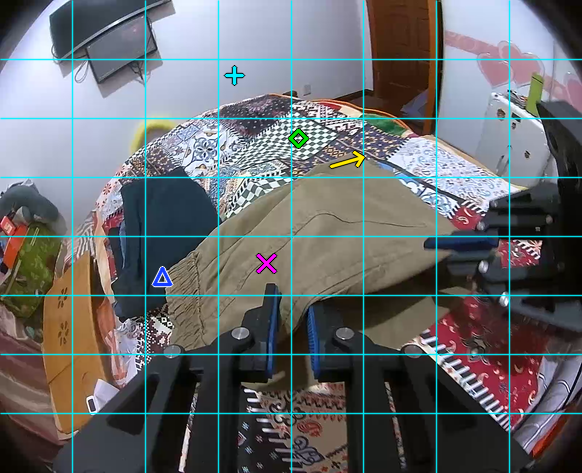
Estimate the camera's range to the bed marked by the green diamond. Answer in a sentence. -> The bed marked by the green diamond lies at roughly 54.8 cm from the camera.
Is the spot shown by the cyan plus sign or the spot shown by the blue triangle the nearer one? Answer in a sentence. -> When the spot shown by the cyan plus sign and the spot shown by the blue triangle are compared by distance to the camera, the closer is the spot shown by the blue triangle.
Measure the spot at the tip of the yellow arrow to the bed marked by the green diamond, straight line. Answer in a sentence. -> distance from the spot at the tip of the yellow arrow to the bed marked by the green diamond is roughly 21.4 cm
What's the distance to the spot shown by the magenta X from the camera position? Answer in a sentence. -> The distance from the camera to the spot shown by the magenta X is 15.7 cm.
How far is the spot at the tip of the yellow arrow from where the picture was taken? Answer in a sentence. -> Measured from the camera, the spot at the tip of the yellow arrow is 40.2 cm away.
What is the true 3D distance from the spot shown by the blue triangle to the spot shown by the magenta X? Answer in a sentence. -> The distance of the spot shown by the blue triangle from the spot shown by the magenta X is about 27.3 cm.
